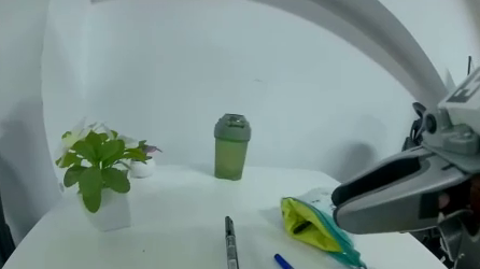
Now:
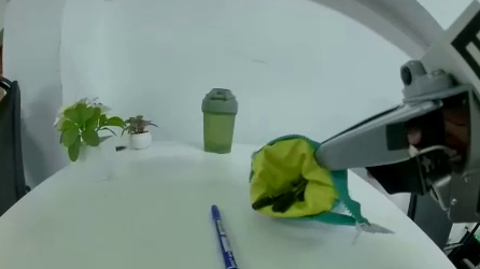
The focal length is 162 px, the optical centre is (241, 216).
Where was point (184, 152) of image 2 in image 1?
[194, 179]
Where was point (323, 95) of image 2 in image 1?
[314, 114]
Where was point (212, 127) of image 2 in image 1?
[225, 154]
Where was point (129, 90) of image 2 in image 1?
[118, 107]
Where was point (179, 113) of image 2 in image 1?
[175, 133]
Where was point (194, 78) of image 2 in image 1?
[191, 96]
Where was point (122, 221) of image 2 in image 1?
out of view
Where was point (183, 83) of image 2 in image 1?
[180, 101]
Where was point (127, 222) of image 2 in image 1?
out of view
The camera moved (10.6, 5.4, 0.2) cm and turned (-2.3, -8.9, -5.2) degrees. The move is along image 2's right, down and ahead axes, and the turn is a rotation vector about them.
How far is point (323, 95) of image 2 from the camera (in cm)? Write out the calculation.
In image 1: (314, 114)
Lens distortion: too large to triangulate
Depth by eye ≈ 48.7 cm
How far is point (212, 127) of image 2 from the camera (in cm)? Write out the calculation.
In image 1: (225, 154)
Lens distortion: too large to triangulate
Depth by eye ≈ 35.8 cm
